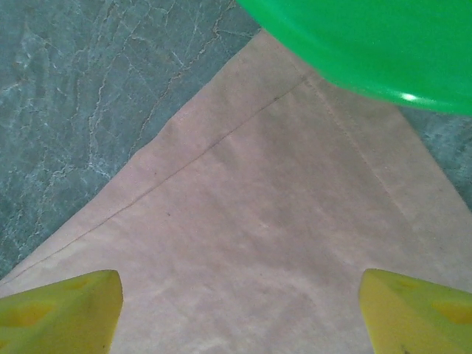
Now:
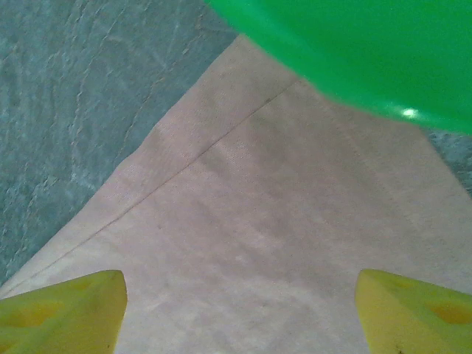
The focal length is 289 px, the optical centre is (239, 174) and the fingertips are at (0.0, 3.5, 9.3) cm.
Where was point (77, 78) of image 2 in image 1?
[100, 73]
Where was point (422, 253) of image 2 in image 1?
[413, 244]
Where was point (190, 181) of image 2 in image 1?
[200, 171]
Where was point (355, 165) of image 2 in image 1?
[353, 160]
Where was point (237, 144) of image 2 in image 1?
[246, 138]
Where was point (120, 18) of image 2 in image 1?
[144, 19]
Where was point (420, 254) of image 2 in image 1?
[412, 244]
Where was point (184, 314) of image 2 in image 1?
[187, 300]
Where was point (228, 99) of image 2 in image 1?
[240, 96]
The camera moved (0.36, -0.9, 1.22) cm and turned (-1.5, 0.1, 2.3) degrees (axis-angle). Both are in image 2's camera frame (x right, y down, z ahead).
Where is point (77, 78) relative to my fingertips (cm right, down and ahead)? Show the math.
Same point in image 1: (100, 73)
Lens distortion: small
Corrected for the turn = (100, 73) rotated by (1.5, -0.1, -2.3) degrees = (94, 70)
Disparity in x = 94 − 77 = 17 px
Pixels from centre = 94 − 239 = -145 px
Depth = (focal length × move right − pixels from centre × move ahead) ÷ disparity = (289 × 0.36 − (-145) × 1.22) ÷ 17 = (104.04 − (-176.9)) ÷ 17 = 280.94 ÷ 17 = 16.5 cm
Right of the camera ≈ -9.4 cm
Down from the camera ≈ -5.5 cm
From the fingertips = (right, down, depth) − fingertips = (-9.4, -5.5, 16.5) − (0.0, 3.5, 9.3) = (-9.4, -9.0, 7.2) cm
Between the fingers? no
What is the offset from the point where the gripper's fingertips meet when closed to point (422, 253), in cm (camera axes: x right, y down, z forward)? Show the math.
Same point in image 1: (413, 244)
Lens distortion: small
Corrected for the turn = (413, 244) rotated by (1.5, -0.1, -2.3) degrees = (414, 229)
Disparity in y = 229 − 253 = -24 px
Pixels from centre = 229 − 174 = 55 px
Depth = (focal length × move down − pixels from centre × move ahead) ÷ disparity = (289 × (-0.9) − 55 × 1.22) ÷ (-24) = (-260.1 − 67.1) ÷ (-24) = -327.2 ÷ (-24) = 13.6 cm
Right of the camera = (x − centre x) × depth ÷ focal length = (422 − 239) × 13.6 ÷ 289 = 8.6 cm
Down from the camera = (y − centre y) × depth ÷ focal length = (253 − 174) × 13.6 ÷ 289 = 3.7 cm
From the fingertips = (right, down, depth) − fingertips = (8.6, 3.7, 13.6) − (0.0, 3.5, 9.3) = (8.6, 0.2, 4.3) cm
Between the fingers? no
